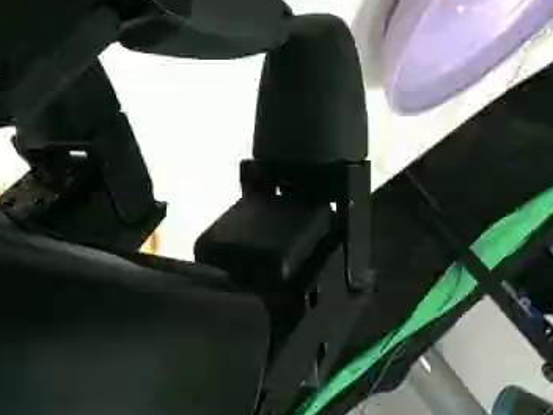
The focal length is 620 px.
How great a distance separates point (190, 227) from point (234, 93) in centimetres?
11.9

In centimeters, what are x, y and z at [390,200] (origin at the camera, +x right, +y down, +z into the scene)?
(17.3, -1.2, 94.2)

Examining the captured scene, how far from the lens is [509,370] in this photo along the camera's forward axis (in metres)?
1.90

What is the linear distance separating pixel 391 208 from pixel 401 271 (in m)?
0.10

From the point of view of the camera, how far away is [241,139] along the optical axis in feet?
1.04

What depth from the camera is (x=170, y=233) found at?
361 mm

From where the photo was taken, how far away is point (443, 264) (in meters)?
0.91

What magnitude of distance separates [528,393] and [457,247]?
0.74m

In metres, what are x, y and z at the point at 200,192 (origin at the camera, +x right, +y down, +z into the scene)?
(-0.042, -0.009, 0.339)

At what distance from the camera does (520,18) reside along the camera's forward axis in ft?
1.31

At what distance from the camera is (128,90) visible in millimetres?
226

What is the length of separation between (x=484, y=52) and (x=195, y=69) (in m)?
0.24

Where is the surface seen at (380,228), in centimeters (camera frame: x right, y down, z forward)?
(15.6, 3.0, 92.8)

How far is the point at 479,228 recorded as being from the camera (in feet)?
3.03

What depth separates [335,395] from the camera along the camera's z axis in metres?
1.05

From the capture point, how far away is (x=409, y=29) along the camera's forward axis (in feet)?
0.93

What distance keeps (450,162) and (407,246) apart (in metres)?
0.15

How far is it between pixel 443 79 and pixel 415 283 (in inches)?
21.72
